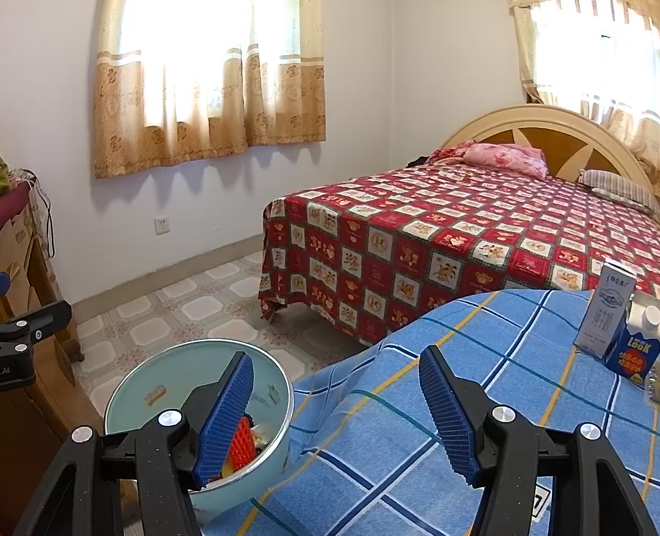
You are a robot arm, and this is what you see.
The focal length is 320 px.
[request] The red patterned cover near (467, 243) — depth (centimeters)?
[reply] Approximately 70.2 centimeters
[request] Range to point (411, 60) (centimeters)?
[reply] Approximately 244.1 centimeters
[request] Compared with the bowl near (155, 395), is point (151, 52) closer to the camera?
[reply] No
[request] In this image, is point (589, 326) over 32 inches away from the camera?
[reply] No
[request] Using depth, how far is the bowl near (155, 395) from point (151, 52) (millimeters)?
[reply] Approximately 1597 millimeters
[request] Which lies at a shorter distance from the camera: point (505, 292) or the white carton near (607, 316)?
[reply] The white carton near (607, 316)
